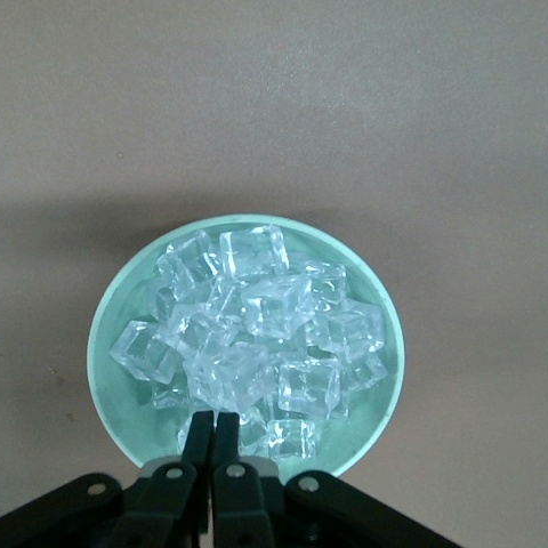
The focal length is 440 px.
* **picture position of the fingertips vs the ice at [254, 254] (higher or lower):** lower
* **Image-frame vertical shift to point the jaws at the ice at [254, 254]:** up
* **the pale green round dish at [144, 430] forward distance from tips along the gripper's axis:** 4 centimeters
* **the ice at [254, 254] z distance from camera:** 18 centimeters
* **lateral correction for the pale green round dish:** 4 centimeters to the left
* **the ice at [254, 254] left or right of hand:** right
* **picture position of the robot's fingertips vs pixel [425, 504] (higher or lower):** higher
